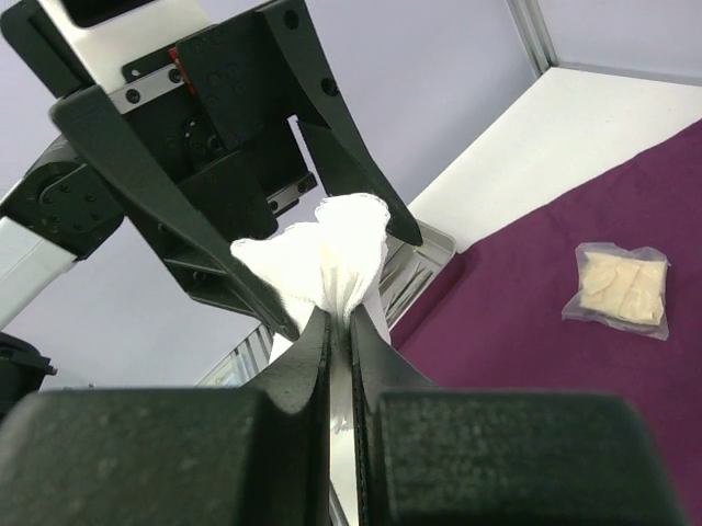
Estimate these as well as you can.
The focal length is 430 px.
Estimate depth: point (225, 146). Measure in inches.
7.8 inches.

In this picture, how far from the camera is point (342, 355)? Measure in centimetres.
13.2 centimetres.

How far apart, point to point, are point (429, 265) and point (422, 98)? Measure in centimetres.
30.2 centimetres.

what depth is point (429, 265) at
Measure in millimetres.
649 millimetres.

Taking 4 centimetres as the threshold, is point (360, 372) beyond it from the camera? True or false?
True.

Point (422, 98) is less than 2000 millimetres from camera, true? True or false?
True.

